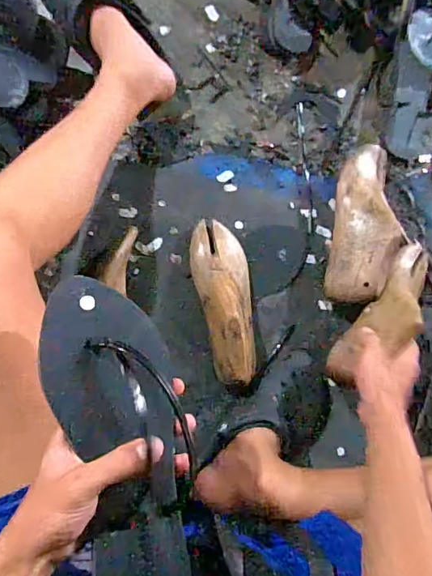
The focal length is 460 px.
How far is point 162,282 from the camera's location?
0.638 meters

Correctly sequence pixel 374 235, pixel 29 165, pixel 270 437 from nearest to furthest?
pixel 29 165 → pixel 270 437 → pixel 374 235

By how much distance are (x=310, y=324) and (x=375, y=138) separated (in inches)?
12.39

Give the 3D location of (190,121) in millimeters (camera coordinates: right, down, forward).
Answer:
(-38, -254, 707)

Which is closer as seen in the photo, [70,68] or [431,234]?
[70,68]

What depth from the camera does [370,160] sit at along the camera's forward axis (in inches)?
26.57

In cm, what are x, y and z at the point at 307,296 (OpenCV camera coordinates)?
(13.1, 1.2, 65.7)

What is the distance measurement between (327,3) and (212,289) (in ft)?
1.546

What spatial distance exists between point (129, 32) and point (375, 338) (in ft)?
1.637

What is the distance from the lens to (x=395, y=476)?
46.2 centimetres

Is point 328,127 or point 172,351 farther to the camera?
point 328,127

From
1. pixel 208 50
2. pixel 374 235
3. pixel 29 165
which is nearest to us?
pixel 29 165

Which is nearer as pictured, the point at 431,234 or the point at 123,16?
the point at 123,16

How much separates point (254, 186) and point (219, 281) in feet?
0.565

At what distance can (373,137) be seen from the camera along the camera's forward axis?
2.346 feet

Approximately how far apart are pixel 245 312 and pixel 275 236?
0.433 ft

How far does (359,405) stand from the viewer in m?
0.518

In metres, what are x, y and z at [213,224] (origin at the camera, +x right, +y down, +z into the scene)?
(-0.002, -0.090, 0.646)

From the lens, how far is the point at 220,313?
61.3cm

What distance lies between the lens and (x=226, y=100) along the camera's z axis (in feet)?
2.348

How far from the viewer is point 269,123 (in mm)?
717

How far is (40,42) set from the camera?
0.628 metres

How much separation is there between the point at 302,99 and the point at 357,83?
8.8cm
